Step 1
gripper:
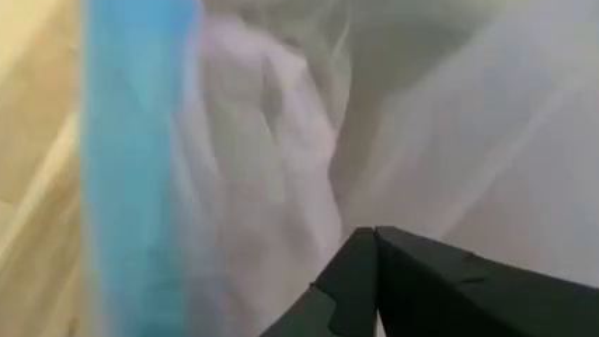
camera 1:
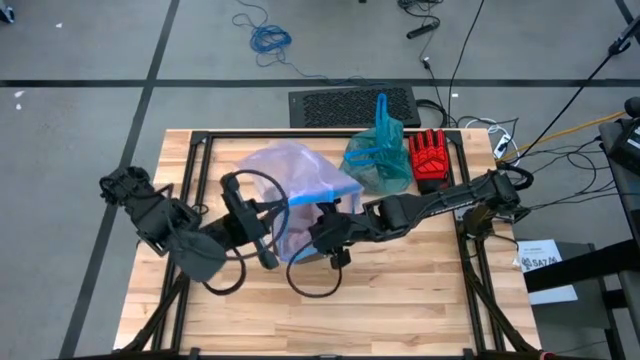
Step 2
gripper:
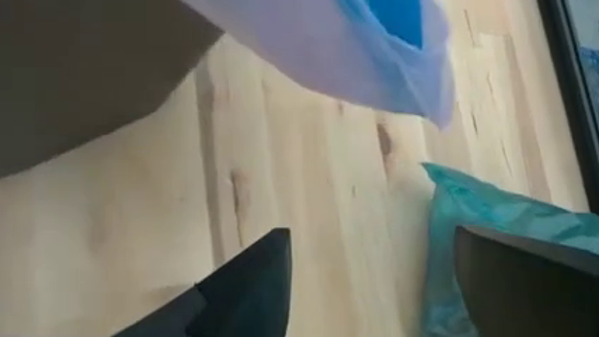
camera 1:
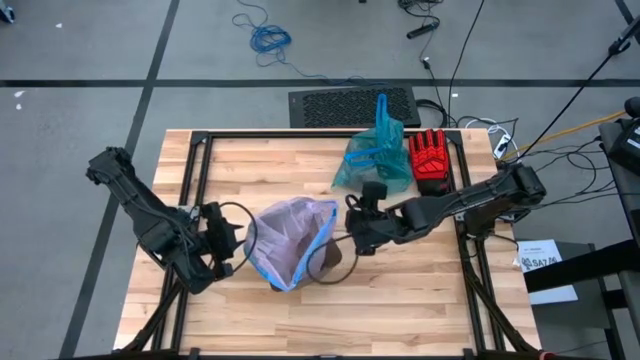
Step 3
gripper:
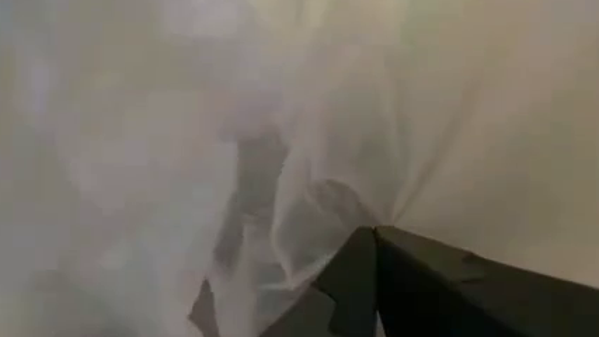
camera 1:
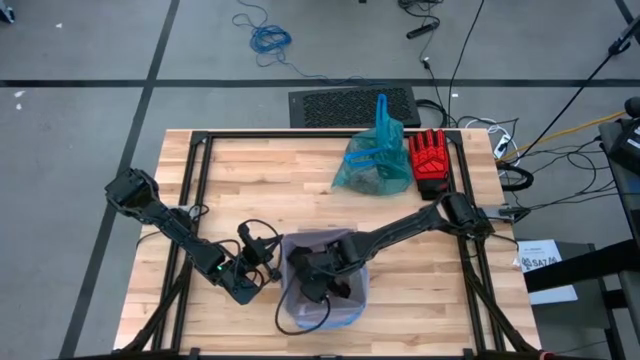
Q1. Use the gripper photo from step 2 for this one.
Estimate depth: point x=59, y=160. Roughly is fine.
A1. around 0.25 meters

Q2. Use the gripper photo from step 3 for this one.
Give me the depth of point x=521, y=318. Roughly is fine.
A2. around 0.05 meters

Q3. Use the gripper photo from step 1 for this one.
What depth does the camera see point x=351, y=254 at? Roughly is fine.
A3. around 0.09 meters

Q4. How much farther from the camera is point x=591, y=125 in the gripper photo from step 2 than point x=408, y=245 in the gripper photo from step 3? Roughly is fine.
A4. 0.33 meters

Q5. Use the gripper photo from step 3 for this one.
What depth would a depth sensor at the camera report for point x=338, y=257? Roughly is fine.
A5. around 0.09 meters

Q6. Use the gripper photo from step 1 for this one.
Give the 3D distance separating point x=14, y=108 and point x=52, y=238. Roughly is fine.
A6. around 0.09 meters

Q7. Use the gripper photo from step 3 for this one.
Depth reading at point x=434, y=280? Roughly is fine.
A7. around 0.07 meters

